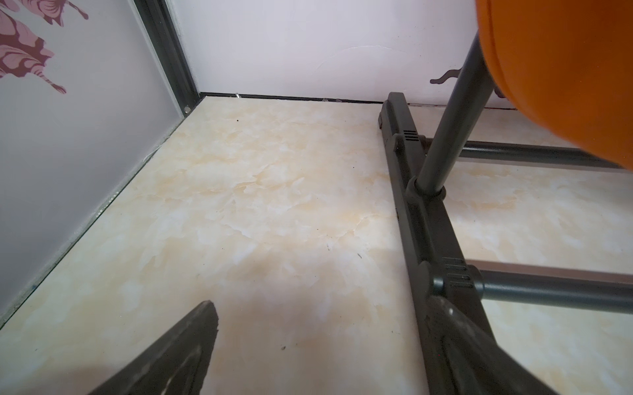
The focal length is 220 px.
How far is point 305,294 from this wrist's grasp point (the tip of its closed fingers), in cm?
8.3

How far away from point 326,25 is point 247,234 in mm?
336

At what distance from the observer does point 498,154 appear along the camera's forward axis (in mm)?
272

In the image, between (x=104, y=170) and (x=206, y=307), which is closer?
(x=206, y=307)

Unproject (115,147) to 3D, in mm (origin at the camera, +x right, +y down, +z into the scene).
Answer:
(-280, -54, 303)

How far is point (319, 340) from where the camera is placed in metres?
0.154

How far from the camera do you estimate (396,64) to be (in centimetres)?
39.1

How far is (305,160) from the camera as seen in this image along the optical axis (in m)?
0.281

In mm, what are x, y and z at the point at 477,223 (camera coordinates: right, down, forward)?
(159, 31, 221)

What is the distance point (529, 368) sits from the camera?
14.6 cm

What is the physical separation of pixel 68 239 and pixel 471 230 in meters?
0.432

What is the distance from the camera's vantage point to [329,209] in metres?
0.229

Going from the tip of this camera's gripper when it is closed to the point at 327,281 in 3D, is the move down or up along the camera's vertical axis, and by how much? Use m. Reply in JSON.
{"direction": "down", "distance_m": 0.020}

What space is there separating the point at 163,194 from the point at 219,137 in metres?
0.106

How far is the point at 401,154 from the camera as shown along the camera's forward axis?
0.243 m

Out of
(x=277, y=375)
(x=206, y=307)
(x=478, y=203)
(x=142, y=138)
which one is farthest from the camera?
(x=142, y=138)

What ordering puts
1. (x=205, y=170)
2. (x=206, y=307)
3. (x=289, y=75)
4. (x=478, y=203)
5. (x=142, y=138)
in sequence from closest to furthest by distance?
(x=206, y=307)
(x=478, y=203)
(x=205, y=170)
(x=142, y=138)
(x=289, y=75)

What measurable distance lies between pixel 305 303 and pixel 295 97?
36.4 cm

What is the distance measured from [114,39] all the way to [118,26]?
1.9 cm

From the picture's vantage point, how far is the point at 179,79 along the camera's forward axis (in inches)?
15.32

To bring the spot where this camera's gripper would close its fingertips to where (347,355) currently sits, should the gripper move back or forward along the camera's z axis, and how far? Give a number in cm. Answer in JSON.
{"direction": "forward", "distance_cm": 5.3}

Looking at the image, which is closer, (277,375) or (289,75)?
(277,375)

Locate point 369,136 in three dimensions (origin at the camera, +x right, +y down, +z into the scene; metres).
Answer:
(0.074, -0.073, 0.322)

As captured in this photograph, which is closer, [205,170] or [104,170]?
[205,170]

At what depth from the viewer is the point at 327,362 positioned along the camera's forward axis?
146mm

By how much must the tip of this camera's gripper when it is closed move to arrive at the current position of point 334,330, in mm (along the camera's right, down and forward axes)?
(11, 44, 63)

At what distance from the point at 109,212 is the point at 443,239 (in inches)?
12.12
